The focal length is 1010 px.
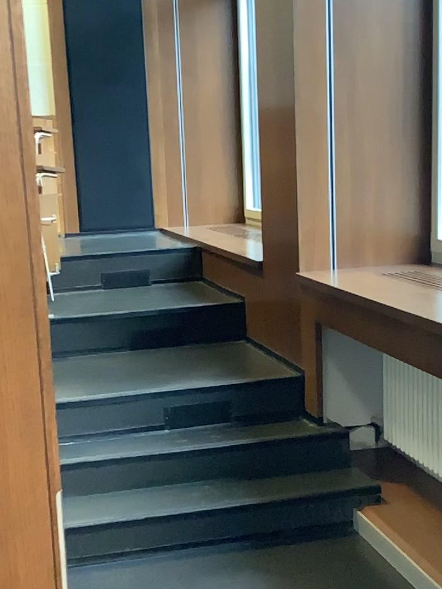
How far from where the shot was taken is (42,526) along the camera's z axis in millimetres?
1294

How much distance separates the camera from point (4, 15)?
1.16m

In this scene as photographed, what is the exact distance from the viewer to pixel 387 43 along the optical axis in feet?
14.6

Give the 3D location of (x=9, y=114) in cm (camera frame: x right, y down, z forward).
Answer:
(-24, -21, 117)

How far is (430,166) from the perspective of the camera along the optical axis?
14.9ft

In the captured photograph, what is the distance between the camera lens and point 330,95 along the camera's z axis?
442 centimetres

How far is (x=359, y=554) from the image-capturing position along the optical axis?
374 cm

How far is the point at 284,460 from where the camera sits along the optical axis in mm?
4176

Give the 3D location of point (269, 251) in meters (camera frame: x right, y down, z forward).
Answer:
(0.22, -0.19, 4.62)

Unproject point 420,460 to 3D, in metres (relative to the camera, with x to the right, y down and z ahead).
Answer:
(0.85, 0.71, 4.28)

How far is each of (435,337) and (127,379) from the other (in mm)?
2007

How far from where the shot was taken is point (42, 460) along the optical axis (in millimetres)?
1279

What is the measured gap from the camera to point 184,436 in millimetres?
4319
